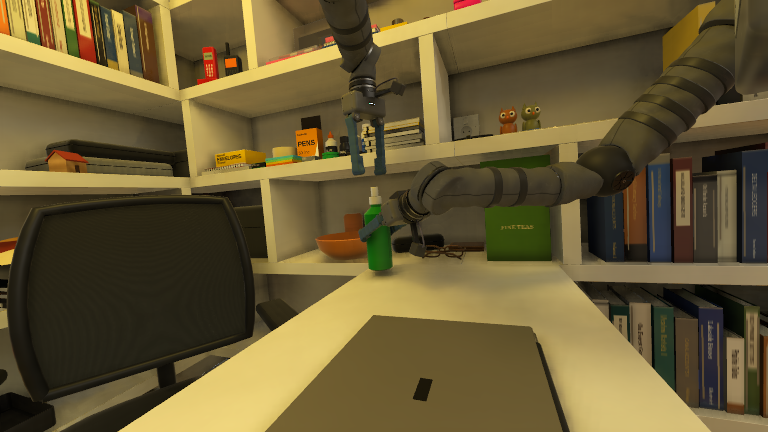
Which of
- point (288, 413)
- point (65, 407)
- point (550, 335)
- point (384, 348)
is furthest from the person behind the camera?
point (65, 407)

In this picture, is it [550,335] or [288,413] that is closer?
[288,413]

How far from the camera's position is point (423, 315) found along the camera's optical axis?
1.512ft

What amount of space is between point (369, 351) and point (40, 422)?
994 millimetres

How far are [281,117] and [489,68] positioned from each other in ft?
2.850

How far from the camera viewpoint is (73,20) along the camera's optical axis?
82.3cm

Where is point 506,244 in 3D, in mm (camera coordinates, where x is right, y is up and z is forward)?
(323, -75, 762)

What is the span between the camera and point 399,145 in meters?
0.819

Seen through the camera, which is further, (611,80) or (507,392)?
(611,80)

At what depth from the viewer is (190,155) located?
3.553 feet

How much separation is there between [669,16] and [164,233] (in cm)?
146.5

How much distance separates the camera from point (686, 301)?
0.672m

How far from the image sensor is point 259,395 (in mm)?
295

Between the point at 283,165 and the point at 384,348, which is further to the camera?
the point at 283,165

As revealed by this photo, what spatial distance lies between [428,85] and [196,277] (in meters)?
0.823

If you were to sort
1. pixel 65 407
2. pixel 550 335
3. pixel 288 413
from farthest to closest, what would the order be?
pixel 65 407 > pixel 550 335 > pixel 288 413

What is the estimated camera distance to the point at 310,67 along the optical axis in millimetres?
889

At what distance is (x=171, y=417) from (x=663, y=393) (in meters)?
0.450

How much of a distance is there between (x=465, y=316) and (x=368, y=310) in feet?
0.531

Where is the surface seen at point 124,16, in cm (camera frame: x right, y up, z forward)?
(-84.5, 65.0, 94.2)

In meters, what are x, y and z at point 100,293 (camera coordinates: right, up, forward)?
(-0.680, -0.186, 0.694)

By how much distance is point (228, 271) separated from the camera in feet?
2.740

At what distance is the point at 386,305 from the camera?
51.6cm
